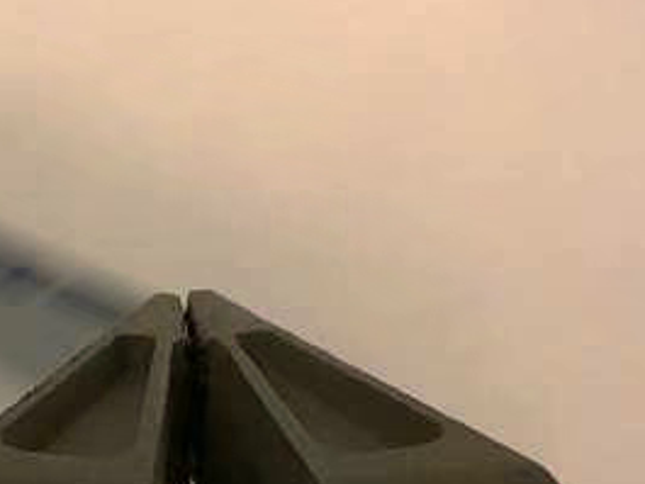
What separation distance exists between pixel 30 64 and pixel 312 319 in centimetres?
19.7

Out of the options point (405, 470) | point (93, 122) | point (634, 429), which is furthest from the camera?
point (93, 122)

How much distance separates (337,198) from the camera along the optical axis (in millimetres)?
457

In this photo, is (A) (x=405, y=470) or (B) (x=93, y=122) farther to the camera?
(B) (x=93, y=122)

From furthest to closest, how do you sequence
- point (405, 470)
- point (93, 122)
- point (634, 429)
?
point (93, 122) > point (634, 429) > point (405, 470)

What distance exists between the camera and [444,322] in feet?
1.412

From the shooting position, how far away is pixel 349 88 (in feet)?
1.572

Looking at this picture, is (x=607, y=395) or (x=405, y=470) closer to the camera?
(x=405, y=470)

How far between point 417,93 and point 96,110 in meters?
0.150

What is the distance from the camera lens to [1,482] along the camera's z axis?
8.2 centimetres

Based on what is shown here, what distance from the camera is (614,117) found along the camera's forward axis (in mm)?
464

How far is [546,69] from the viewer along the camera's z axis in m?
0.475

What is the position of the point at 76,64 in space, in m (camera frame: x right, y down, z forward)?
(-0.122, -0.088, 0.498)

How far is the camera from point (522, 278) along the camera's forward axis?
1.431ft

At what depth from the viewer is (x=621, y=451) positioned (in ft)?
1.312

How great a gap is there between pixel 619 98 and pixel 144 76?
21.2cm

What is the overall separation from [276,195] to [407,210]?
5.6cm

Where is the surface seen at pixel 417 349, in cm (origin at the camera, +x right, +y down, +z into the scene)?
(3.5, 4.1, 42.5)

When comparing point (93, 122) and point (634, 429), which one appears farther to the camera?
point (93, 122)

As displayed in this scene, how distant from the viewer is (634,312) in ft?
1.403

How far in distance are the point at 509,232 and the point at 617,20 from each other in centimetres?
11.5

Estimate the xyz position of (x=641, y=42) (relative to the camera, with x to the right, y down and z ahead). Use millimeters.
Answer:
(136, -88, 477)

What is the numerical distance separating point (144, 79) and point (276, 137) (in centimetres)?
7.4
